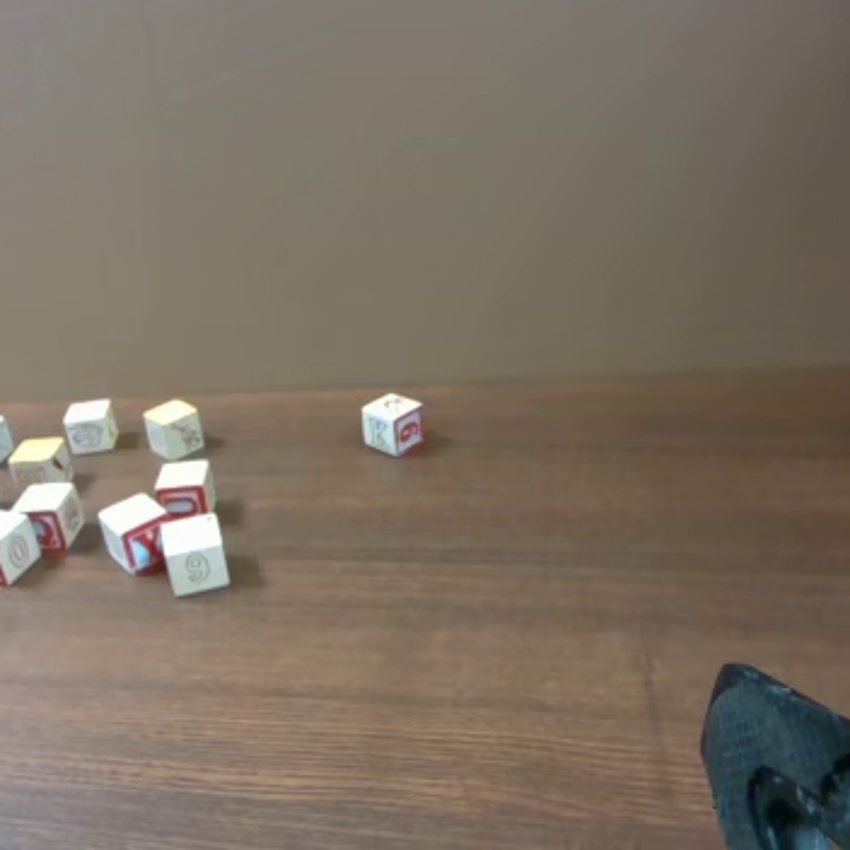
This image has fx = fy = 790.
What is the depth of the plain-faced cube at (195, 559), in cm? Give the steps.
True size ≈ 3.9 cm
Edges: (187, 520), (202, 591)
Size in pixels = √((202 − 187)² + (591 − 520)²) = 73 px
Distance = focal length × true size ÷ size in pixels = 790 × 3.9 ÷ 73 = 42.2 cm
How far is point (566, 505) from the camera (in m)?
0.460
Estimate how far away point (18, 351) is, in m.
0.675
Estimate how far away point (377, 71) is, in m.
0.538
